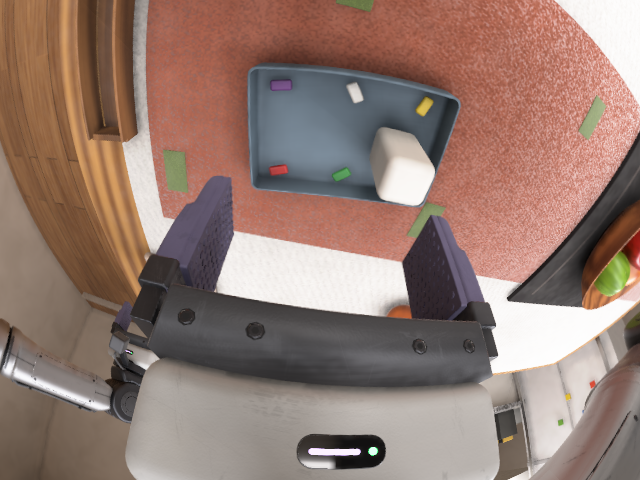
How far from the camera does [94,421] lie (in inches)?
65.94

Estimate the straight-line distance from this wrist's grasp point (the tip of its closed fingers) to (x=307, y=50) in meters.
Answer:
0.21

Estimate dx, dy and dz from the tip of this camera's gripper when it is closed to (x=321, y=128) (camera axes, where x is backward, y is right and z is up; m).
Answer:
(-0.161, -0.002, 0.122)

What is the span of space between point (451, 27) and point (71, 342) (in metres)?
3.98

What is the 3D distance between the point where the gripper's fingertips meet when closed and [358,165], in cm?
21.7

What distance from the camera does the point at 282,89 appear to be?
9.95 inches

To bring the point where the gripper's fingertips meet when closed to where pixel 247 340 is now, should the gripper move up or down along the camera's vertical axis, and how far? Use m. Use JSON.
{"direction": "down", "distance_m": 0.031}

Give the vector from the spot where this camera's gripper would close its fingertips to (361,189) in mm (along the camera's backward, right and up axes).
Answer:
(-206, 50, 57)

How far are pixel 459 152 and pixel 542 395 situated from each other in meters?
2.40

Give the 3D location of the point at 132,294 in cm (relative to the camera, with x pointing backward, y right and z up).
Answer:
(-212.9, -183.6, -53.4)

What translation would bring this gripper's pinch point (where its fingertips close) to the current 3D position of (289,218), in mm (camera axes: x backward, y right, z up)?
(-265, -49, 24)

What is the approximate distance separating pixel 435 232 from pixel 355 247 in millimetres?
320

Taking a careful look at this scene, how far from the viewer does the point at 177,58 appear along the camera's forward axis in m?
0.23

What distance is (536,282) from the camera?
1.583 feet

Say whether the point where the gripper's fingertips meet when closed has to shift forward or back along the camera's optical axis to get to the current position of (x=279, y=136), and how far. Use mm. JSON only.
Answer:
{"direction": "forward", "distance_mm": 169}

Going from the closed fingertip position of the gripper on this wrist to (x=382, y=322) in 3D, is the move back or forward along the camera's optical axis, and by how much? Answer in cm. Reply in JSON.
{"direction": "back", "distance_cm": 6.3}

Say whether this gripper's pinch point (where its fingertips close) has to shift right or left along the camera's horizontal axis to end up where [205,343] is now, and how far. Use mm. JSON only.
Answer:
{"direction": "left", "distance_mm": 30}

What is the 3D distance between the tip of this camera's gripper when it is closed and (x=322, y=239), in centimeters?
29.4

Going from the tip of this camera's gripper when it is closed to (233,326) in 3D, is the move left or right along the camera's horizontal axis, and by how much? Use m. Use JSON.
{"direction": "left", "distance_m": 0.025}

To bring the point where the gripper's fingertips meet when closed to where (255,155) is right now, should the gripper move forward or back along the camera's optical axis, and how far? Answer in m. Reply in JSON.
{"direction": "forward", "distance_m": 0.173}
